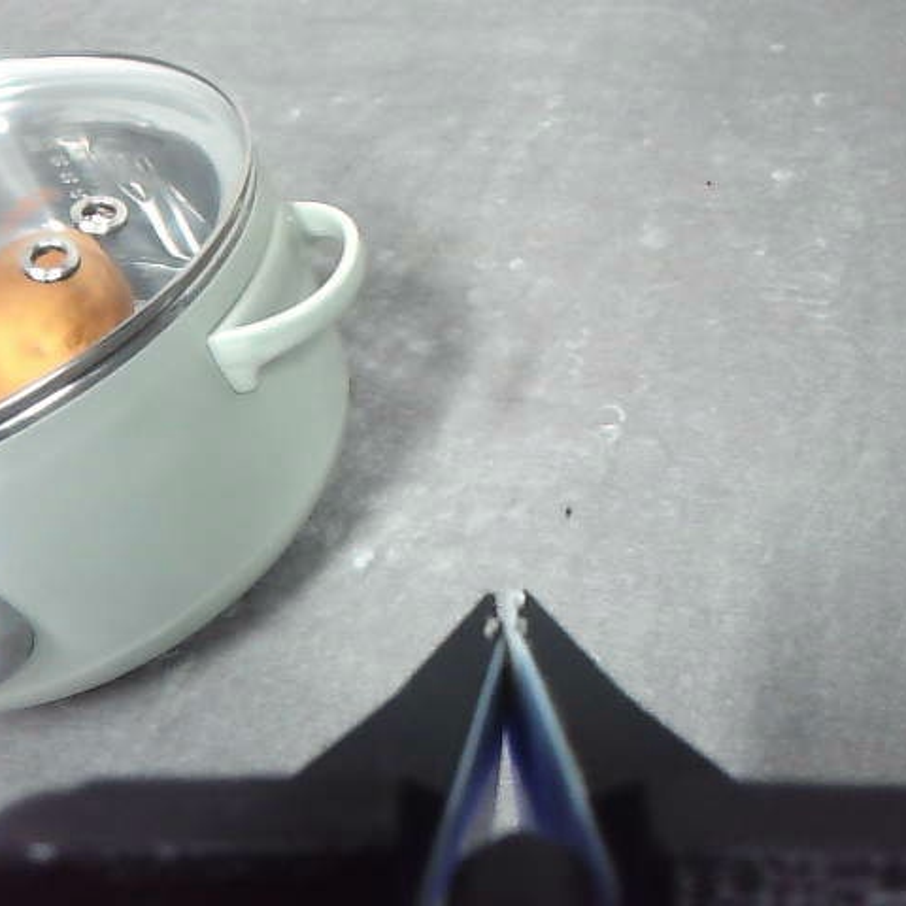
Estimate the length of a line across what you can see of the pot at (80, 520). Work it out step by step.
Actual span ≈ 24.0 cm
Edge pixels: (121, 672), (129, 59)
Span in pixels = sqrt((129 - 121)^2 + (672 - 59)^2) = 613 px
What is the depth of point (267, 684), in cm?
31.7
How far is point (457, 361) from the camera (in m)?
0.41
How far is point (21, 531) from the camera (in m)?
0.24
